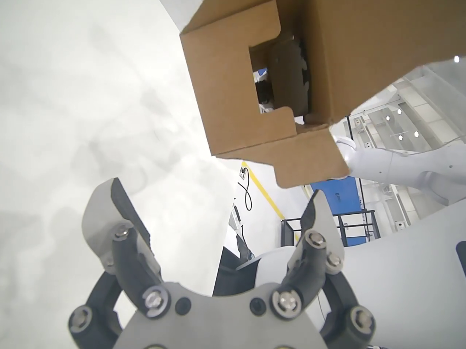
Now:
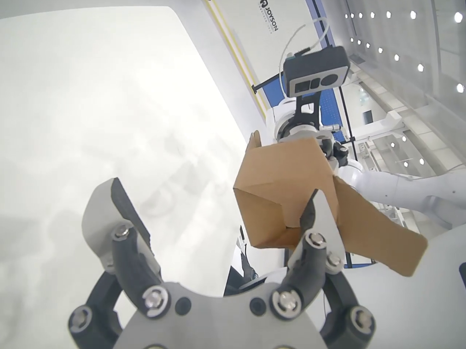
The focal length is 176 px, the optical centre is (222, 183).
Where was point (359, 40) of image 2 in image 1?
hidden
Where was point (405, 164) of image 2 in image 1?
[400, 137]
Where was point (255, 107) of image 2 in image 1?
hidden
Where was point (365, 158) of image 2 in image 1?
[360, 132]
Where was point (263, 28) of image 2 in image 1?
out of view
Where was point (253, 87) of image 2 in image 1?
hidden
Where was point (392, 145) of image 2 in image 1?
[387, 118]
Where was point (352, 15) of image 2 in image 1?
out of view
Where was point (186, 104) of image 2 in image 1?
[165, 78]
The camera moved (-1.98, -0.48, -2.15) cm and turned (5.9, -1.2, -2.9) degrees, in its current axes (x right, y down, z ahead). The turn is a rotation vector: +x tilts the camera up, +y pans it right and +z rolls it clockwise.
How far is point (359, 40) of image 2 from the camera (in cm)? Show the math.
Same point in image 1: hidden, so can't triangulate
Estimated depth ≈ 464.3 cm
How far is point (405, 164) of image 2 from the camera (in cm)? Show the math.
Same point in image 1: (400, 137)
Lens distortion: too large to triangulate
Estimated depth ≈ 410.6 cm
